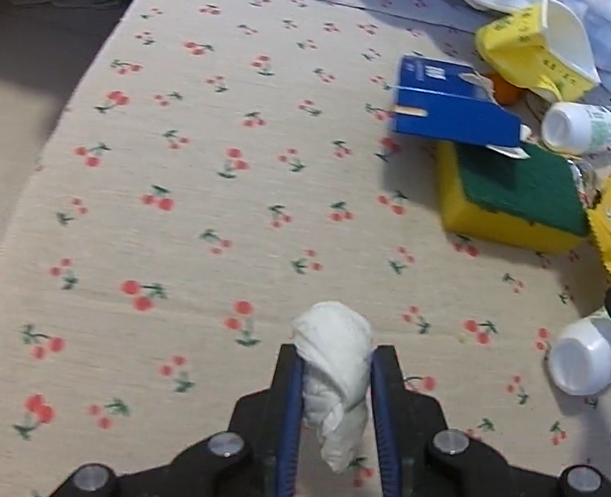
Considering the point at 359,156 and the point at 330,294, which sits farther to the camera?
the point at 359,156

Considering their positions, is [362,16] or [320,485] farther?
[362,16]

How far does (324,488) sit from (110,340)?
0.317 ft

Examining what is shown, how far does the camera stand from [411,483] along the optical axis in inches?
2.66

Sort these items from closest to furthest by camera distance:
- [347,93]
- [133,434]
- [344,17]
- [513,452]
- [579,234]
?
[133,434]
[513,452]
[579,234]
[347,93]
[344,17]

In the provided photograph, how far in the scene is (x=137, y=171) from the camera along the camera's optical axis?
192 mm

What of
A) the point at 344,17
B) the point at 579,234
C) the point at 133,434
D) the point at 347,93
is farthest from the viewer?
the point at 344,17

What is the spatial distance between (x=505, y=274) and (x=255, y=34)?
0.210 m

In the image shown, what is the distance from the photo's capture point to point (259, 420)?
0.277 feet

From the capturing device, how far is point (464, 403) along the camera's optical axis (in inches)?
6.88

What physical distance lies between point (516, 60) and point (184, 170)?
8.60 inches

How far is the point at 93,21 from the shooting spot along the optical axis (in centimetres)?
68.1

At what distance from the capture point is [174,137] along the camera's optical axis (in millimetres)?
206

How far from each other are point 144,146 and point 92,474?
165mm

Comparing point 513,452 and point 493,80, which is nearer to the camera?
point 513,452

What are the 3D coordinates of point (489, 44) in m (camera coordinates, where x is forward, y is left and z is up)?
(0.249, -0.118, 0.134)

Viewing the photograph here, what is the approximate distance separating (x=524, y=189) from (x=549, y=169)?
0.110ft

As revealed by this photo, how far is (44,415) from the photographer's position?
133mm

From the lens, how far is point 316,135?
22.9cm

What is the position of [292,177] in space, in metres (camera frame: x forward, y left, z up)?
(0.211, 0.006, 0.034)

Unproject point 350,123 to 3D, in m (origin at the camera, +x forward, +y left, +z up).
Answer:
(0.239, -0.025, 0.070)

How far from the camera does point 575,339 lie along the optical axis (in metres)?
0.172

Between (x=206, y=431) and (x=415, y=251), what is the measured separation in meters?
0.125
